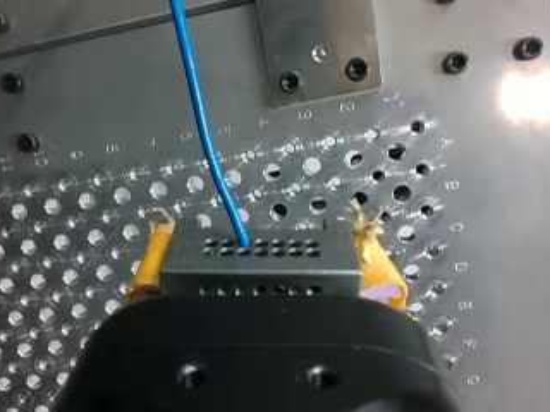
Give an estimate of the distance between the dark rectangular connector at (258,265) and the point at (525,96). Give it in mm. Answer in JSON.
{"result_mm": 181}
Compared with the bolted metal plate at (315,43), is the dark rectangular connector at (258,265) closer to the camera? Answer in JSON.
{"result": true}
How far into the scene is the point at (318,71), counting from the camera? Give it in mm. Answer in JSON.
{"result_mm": 239}
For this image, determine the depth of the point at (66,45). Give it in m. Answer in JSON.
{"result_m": 0.255}
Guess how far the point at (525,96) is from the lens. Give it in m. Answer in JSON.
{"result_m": 0.233}
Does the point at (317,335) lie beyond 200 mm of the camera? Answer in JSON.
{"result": false}
